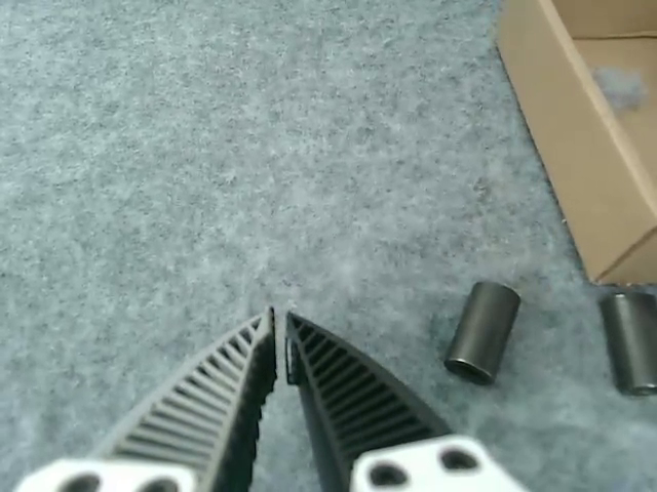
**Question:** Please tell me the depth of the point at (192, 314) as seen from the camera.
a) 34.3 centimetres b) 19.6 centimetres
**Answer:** b

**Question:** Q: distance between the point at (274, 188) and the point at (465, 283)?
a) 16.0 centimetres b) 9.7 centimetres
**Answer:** b

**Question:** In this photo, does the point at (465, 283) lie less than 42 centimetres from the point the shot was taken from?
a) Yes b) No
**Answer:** a

